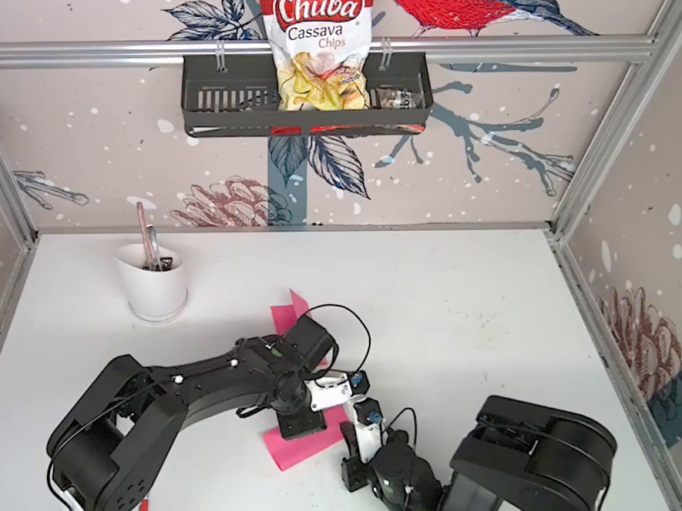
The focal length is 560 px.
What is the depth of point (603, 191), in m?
1.153
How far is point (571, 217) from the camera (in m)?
1.232
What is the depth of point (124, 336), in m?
1.086
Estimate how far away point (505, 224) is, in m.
1.267
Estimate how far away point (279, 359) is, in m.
0.710
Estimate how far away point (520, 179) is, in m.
1.222
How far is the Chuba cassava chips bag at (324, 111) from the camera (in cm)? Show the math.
Edges: (279, 112), (369, 110)
Physical size ≈ 14.4 cm
Size in pixels = √((369 - 279)² + (112 - 110)²) = 90 px
Distance from the camera = focal length · physical size / size in pixels = 560 · 14.4 / 90 = 89.6 cm
